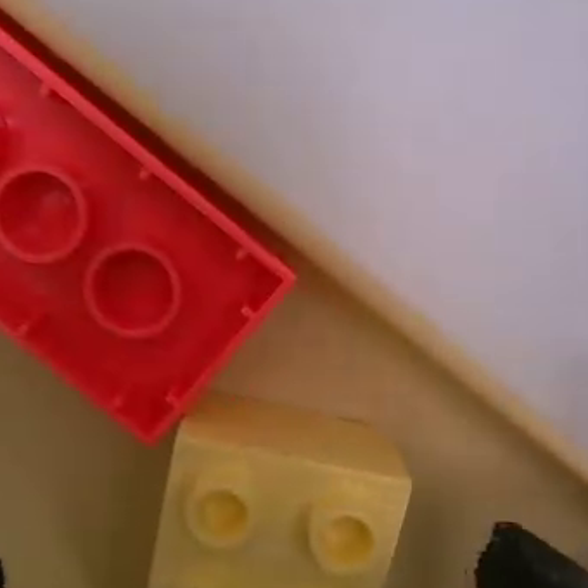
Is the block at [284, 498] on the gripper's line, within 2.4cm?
yes
